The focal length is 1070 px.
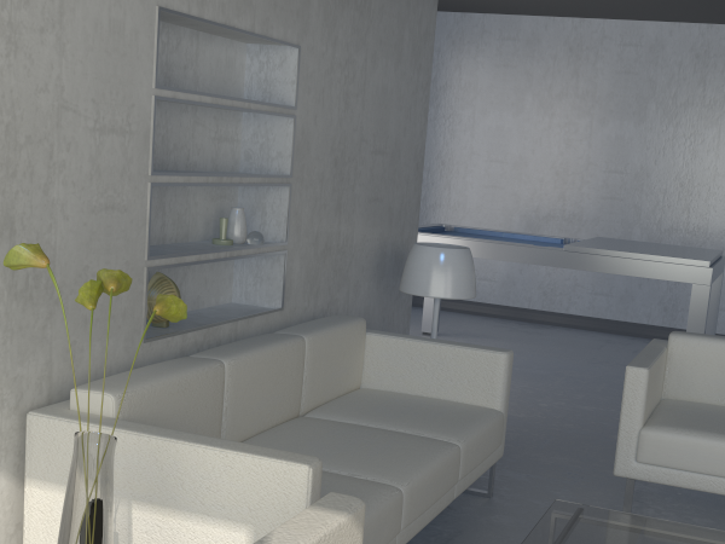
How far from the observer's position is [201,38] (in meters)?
3.80

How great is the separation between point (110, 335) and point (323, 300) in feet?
4.83

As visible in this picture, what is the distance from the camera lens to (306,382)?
3843mm

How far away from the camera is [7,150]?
2.65 metres

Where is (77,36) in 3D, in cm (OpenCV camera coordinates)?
(-73, -60, 285)

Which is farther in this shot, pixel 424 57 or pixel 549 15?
pixel 549 15

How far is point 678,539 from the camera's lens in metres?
3.30

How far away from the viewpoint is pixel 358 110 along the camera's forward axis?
4.59 metres

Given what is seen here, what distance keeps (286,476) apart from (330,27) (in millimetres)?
2262

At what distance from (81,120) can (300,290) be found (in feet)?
5.00

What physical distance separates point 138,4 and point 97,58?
0.24 metres

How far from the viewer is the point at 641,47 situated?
333 inches

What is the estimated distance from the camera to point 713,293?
7110mm

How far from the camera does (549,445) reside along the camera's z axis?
16.6ft

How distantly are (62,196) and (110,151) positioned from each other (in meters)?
0.23

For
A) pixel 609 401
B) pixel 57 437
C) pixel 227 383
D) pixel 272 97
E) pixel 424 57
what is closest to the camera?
pixel 57 437

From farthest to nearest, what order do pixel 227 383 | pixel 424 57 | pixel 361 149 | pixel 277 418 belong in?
pixel 424 57 → pixel 361 149 → pixel 277 418 → pixel 227 383

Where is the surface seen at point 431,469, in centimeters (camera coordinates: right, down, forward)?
(22, 62, 331)

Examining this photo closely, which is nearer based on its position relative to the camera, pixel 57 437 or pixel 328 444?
pixel 57 437

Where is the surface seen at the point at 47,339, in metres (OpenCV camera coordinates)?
(-0.82, 0.18, 2.86)

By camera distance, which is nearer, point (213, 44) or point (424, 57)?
point (213, 44)

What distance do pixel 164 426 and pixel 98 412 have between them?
0.80 feet

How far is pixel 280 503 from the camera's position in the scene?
8.21ft
